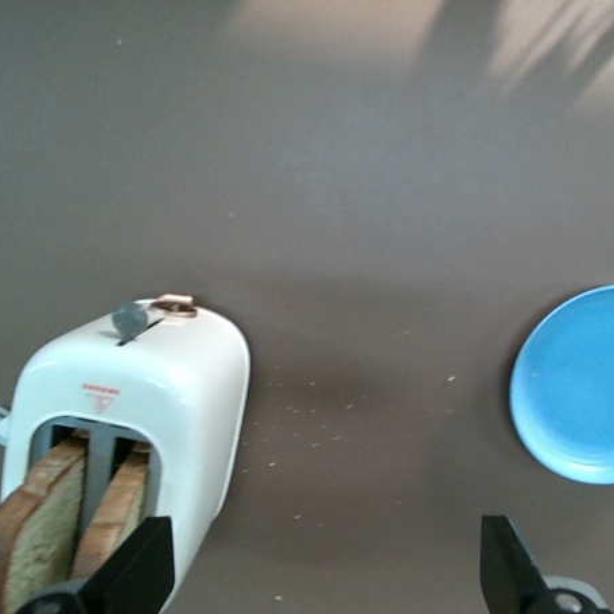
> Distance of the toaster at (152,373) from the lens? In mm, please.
341
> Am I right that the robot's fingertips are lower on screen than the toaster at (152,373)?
yes
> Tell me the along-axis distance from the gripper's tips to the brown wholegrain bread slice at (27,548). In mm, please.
135
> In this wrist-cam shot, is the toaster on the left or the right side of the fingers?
left
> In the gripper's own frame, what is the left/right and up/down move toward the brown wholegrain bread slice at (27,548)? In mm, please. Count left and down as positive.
(+189, +80)
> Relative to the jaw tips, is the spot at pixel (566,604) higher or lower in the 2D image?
lower
